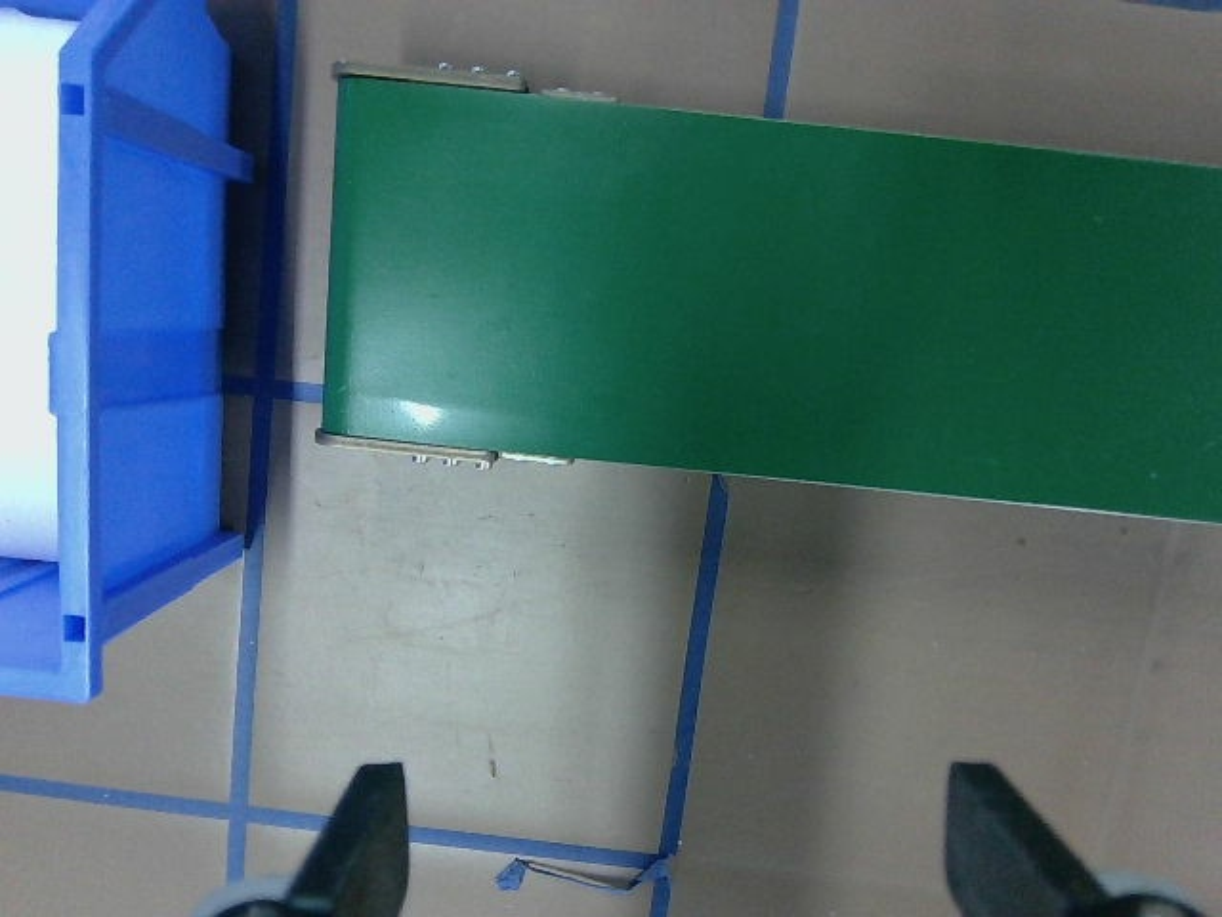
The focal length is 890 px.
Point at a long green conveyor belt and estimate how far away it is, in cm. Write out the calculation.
Location: (569, 277)
Edge pixels: (763, 475), (797, 125)
Size in the image = √((797 - 763)² + (475 - 125)²) = 352 px
Actual size ≈ 14.8 cm
Distance from the camera = focal length · actual size / size in the image = 890 · 14.8 / 352 = 37.4 cm
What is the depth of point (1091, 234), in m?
0.376
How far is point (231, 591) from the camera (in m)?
0.472
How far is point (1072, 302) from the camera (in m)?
0.380
